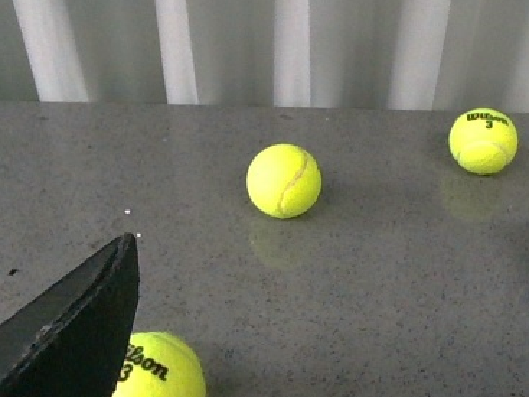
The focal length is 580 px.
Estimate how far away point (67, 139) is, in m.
0.628
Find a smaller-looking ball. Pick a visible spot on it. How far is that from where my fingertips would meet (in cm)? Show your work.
Where the fingertips would meet: at (367, 259), depth ≈ 10.2 cm
Smaller-looking ball: at (482, 137), depth ≈ 57.2 cm
Ahead = object depth - fingertip depth = 57.2 - 10.2 = 47.0 cm
Right of the fingertips ≈ 15.6 cm
Down from the fingertips ≈ -2.2 cm
Straight-line distance = √(ahead² + right² + down²) = √(47.0² + 15.6² + (-2.2)²) = 49.6 cm
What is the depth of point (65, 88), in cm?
69.0
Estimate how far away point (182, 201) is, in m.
0.545
